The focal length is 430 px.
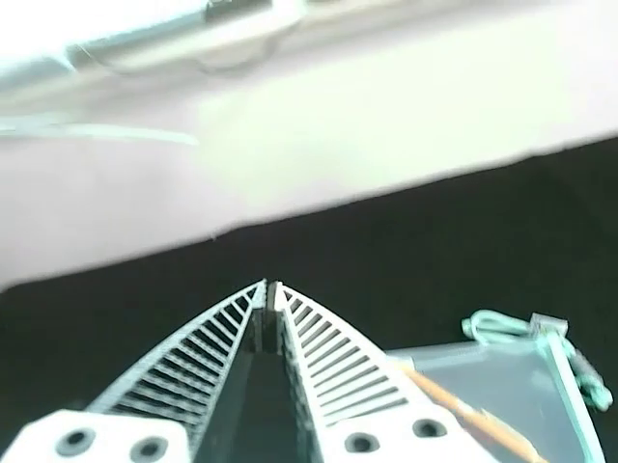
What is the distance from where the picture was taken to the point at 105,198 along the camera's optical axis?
64.3cm

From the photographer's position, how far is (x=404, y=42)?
0.550 meters

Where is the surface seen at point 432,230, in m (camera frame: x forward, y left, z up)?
(0.560, -0.158, -0.002)

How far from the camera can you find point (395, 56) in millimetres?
559

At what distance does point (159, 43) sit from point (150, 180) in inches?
7.83

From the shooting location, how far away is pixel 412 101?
59.6 cm

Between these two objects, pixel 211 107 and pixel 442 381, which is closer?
pixel 442 381

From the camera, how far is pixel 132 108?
565 mm

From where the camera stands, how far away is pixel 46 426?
74 mm

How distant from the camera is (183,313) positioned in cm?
56.9

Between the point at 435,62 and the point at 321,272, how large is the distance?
1.018 feet

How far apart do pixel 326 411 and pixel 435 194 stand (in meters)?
0.559

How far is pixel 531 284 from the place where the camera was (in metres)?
0.464

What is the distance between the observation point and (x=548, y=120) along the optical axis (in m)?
0.627

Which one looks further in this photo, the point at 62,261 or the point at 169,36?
the point at 62,261

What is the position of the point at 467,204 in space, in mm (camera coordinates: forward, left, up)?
(578, -210, 31)

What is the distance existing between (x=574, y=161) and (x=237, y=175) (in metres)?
0.462

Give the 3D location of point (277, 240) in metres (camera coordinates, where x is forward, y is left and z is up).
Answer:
(0.625, 0.046, -0.017)

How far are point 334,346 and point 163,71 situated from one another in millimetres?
509

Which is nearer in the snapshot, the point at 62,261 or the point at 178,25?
the point at 178,25

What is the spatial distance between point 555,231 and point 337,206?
0.283 metres
